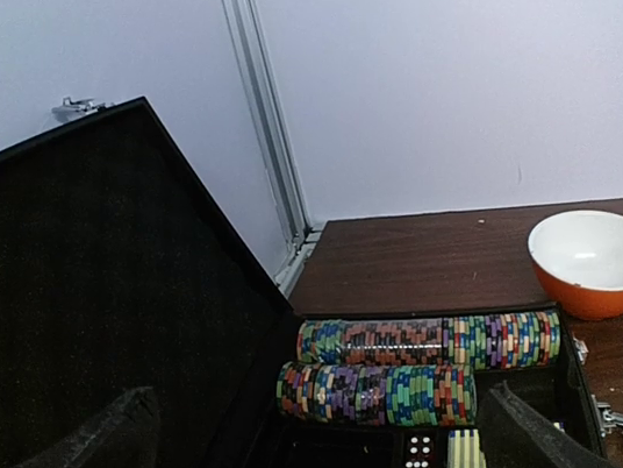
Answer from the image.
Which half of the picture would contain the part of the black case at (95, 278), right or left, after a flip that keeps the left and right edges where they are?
left
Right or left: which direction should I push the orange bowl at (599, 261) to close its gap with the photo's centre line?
left
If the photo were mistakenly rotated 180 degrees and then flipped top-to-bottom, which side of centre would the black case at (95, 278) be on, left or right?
right
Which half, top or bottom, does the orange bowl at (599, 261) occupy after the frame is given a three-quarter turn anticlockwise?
bottom
